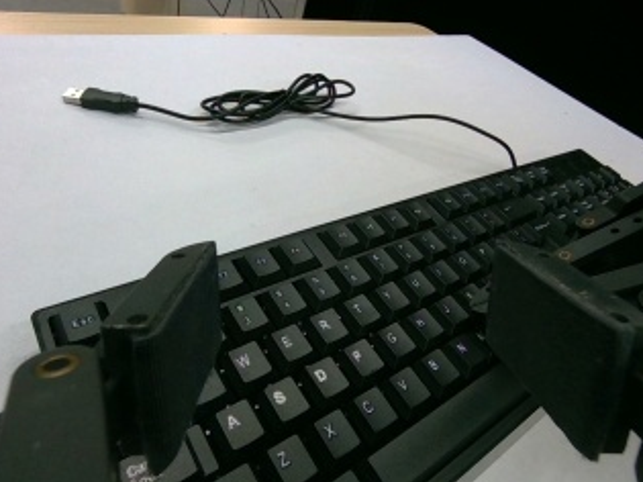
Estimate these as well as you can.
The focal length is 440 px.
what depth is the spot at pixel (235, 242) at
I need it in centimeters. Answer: 23.8
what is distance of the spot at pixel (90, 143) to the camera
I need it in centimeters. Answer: 26.5
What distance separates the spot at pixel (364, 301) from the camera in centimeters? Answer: 20.1
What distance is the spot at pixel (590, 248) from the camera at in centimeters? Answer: 19.5
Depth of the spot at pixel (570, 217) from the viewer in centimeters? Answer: 30.2
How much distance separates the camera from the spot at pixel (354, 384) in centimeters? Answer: 17.5
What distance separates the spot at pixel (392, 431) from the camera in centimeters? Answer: 16.7
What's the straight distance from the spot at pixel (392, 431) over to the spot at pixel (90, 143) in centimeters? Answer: 23.3
